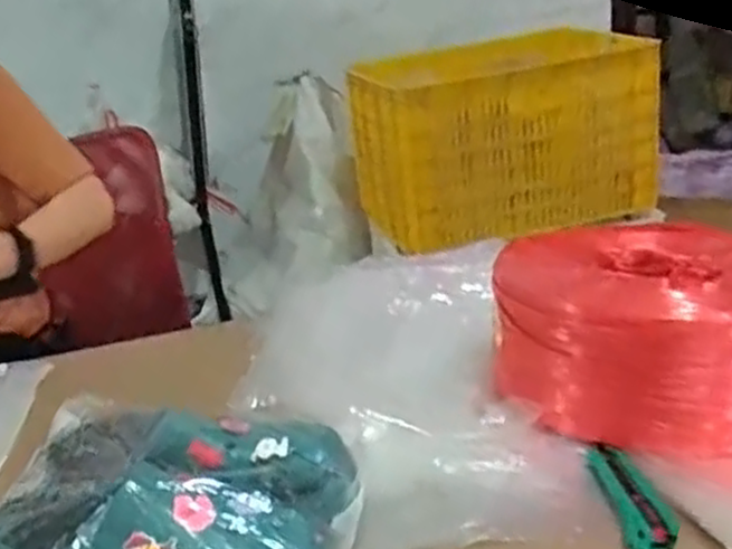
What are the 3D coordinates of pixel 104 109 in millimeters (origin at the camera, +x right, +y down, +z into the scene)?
(-711, -450, 2347)

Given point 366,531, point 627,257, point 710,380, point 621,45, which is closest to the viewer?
point 366,531

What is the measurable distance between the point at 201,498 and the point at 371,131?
1.379 m

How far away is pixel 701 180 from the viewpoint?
1988mm

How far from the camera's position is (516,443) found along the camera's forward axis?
0.727 m

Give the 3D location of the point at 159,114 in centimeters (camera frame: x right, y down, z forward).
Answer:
(-57.5, -44.5, 241.0)

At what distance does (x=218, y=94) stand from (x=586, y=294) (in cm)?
187.3

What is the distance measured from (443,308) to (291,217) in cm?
128.2

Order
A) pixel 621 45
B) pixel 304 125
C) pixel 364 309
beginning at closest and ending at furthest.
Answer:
1. pixel 364 309
2. pixel 621 45
3. pixel 304 125

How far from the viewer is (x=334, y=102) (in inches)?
91.43

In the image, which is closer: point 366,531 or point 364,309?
point 366,531

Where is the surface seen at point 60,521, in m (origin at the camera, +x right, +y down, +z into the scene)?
(-0.203, 0.164, 0.571)

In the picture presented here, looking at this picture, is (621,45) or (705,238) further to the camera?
(621,45)

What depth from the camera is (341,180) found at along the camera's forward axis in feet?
7.283

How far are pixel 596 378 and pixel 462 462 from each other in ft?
0.492

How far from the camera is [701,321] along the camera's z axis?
0.728 meters

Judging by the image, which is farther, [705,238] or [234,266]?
[234,266]

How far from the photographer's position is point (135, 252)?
4.730ft

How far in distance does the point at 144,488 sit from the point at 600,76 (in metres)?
1.474

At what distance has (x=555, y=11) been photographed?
250.9 centimetres

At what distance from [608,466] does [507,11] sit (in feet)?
6.661

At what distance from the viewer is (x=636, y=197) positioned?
1882mm

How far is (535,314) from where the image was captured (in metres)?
0.789
